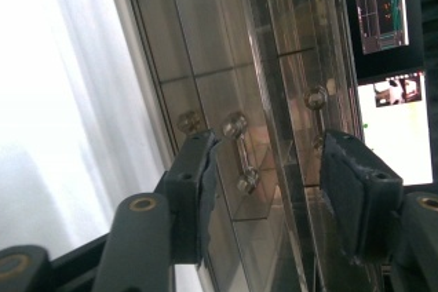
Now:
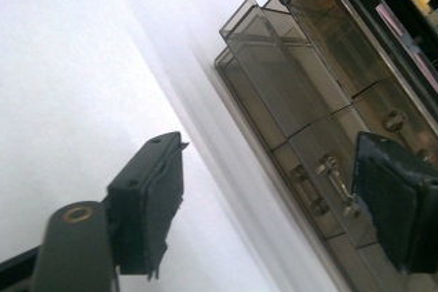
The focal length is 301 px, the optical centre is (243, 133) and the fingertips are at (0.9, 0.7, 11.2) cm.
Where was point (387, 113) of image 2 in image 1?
[310, 88]
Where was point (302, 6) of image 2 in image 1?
out of view
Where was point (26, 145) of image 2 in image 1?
out of view
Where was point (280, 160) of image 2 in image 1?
[167, 97]
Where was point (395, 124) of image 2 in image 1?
[317, 102]
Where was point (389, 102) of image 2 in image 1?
[313, 77]
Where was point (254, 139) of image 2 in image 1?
[141, 60]
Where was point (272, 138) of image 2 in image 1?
[168, 67]
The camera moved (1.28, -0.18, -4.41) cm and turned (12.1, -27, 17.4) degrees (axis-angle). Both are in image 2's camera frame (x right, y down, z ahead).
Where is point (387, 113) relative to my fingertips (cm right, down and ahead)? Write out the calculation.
Match in image 1: (310, 88)
Lens distortion: small
Without the rotation = (310, 88) rotated by (-12.1, 27, -17.4) degrees = (474, 102)
Parallax in x = 474 - 387 = 87 px
Pixels from centre = 474 - 243 = 231 px
Depth = (focal length × move right - pixels from centre × move ahead) / parallax = (301 × 1.28 - 231 × (-4.41)) / 87 = (385.28 - (-1018.71)) / 87 = 1403.99 / 87 = 16.1 cm
Right of the camera = (x - centre x) × depth / focal length = (387 - 243) × 16.1 / 301 = 7.7 cm
Down from the camera = (y - centre y) × depth / focal length = (113 - 133) × 16.1 / 301 = -1.1 cm
Offset = (right, down, depth) - fingertips = (7.7, -1.1, 16.1) - (0.9, 0.7, 11.2) = (6.8, -1.8, 4.9) cm
If I closed now, would that point be between the fingertips? no
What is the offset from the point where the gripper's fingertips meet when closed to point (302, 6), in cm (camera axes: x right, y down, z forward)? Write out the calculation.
Match in image 1: out of view, so can't triangulate
Depth by eye ≈ 18.2 cm
Right of the camera = (x - centre x) × depth / focal length = (302 - 243) × 18.2 / 301 = 3.6 cm
Down from the camera = (y - centre y) × depth / focal length = (6 - 133) × 18.2 / 301 = -7.7 cm
Offset = (right, down, depth) - fingertips = (3.6, -7.7, 18.2) - (0.9, 0.7, 11.2) = (2.7, -8.4, 7.0) cm
If I closed now, would that point be between the fingertips? no
